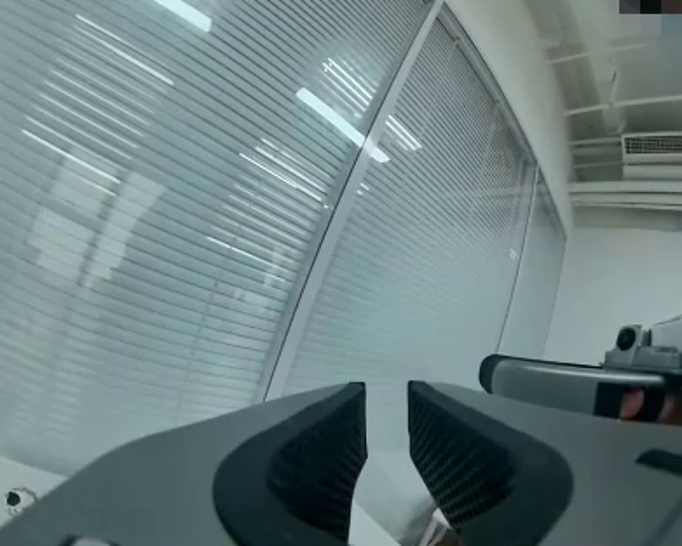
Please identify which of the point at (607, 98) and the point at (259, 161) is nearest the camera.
the point at (259, 161)
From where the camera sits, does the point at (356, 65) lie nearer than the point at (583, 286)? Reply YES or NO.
YES
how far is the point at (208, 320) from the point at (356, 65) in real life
65.3 cm
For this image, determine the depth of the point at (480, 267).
95.9 cm
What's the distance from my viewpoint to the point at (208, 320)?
47.1 cm
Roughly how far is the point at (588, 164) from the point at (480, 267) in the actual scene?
217.7 cm
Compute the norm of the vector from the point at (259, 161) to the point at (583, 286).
253.7 cm
